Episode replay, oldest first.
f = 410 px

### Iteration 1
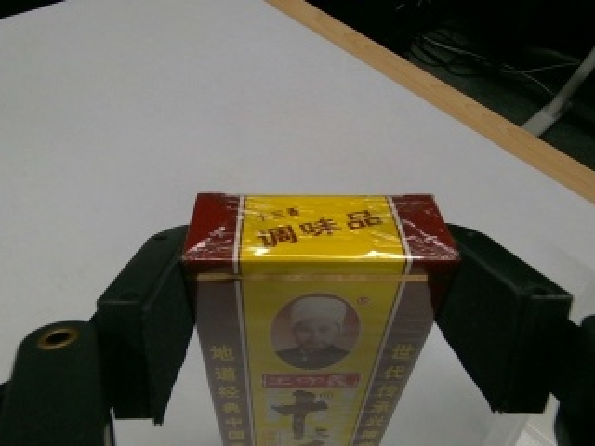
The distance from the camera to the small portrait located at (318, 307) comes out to 8.2cm.

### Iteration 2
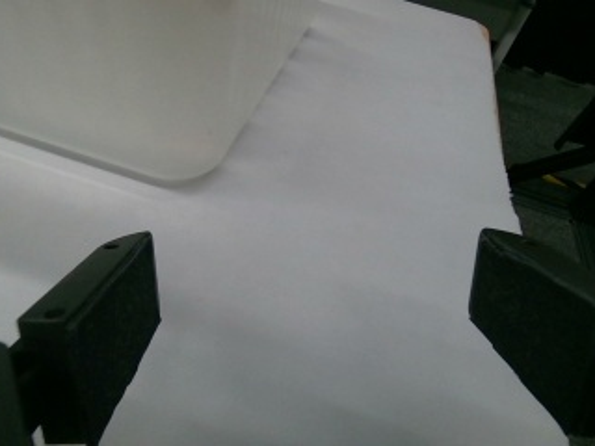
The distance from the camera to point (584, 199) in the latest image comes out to 131.4cm.
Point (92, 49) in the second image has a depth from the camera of 12.4cm.
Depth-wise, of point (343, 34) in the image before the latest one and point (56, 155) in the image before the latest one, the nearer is point (56, 155) in the image before the latest one.
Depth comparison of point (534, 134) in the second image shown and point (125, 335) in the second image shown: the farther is point (534, 134) in the second image shown.
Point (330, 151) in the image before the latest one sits 32.8cm from the camera.
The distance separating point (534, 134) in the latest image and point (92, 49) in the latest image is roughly 184.9cm.
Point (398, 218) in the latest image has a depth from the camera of 18.9cm.
